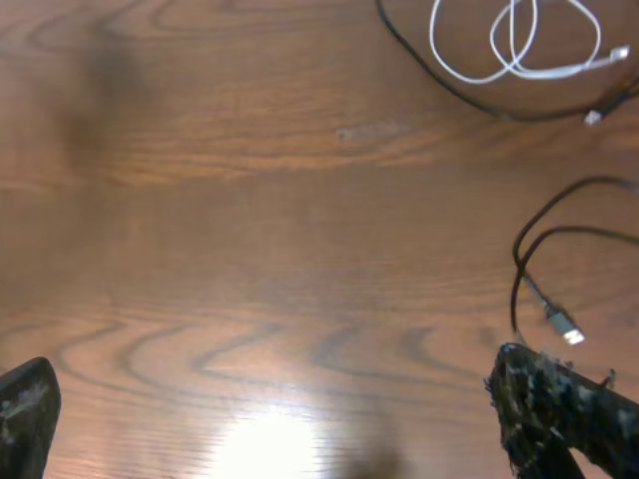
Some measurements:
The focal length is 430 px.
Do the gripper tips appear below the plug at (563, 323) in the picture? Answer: Yes.
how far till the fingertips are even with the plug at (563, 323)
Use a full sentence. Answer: The approach-axis offset between the TCP and the plug at (563, 323) is 27.6 centimeters.
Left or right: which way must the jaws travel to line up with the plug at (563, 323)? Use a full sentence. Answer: The lateral correction needed for the plug at (563, 323) is to the right.
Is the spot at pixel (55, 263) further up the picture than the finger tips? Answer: Yes.
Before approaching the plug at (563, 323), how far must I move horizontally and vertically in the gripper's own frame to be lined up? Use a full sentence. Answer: To center the plug at (563, 323) on the tool axis, the gripper moves 29.3 centimeters to the right and 17.9 centimeters down.
